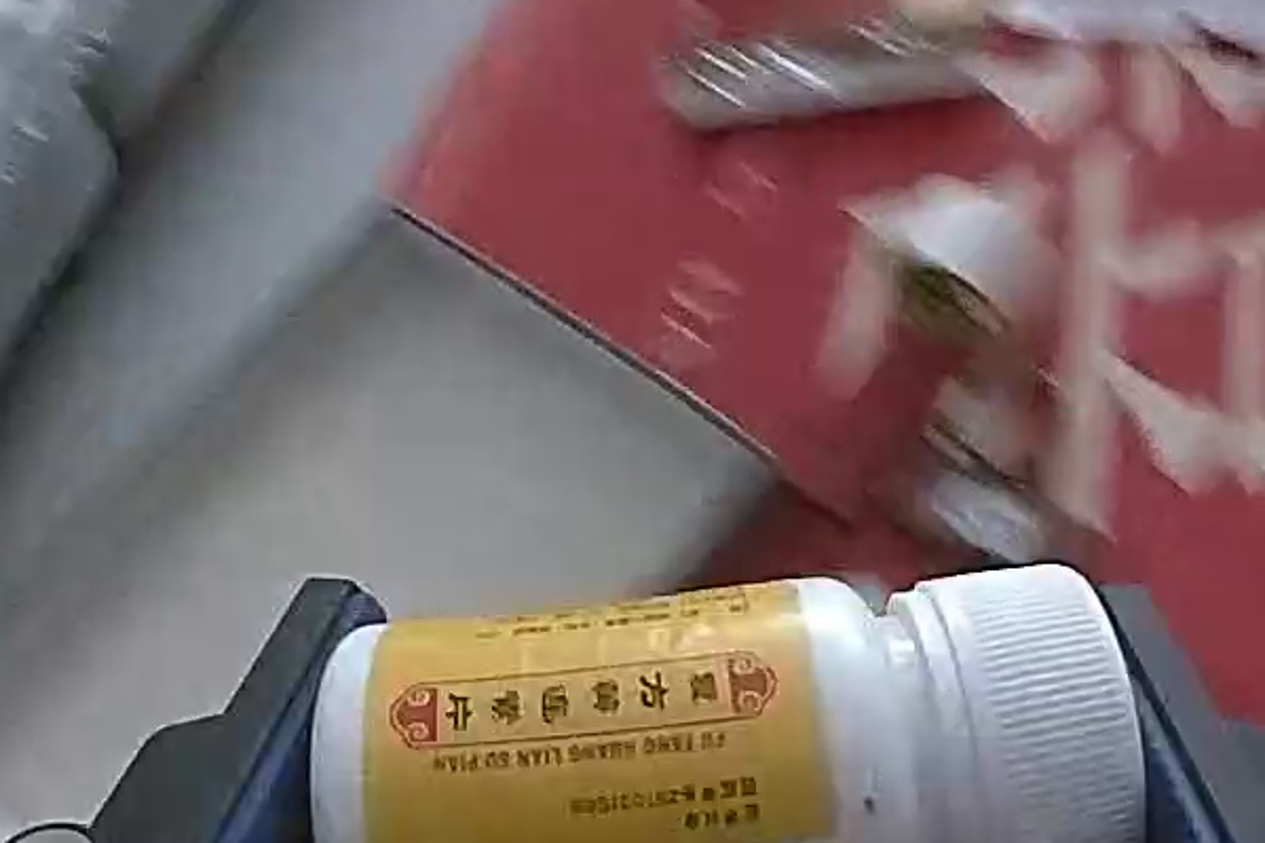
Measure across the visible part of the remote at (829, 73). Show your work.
Actual size ≈ 12.1 cm
Edge pixels: (666, 94), (984, 54)
Apparent size = sqrt((984 - 666)^2 + (94 - 54)^2) = 321 px
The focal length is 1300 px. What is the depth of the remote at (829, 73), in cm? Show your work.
Distance = focal length * actual size / apparent size = 1300 * 12.1 / 321 = 49.0 cm
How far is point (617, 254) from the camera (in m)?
0.473
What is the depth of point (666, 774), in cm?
8.6
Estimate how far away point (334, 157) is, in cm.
123.1
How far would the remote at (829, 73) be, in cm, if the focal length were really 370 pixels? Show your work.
Distance = focal length * actual size / apparent size = 370 * 12.1 / 321 = 13.9 cm
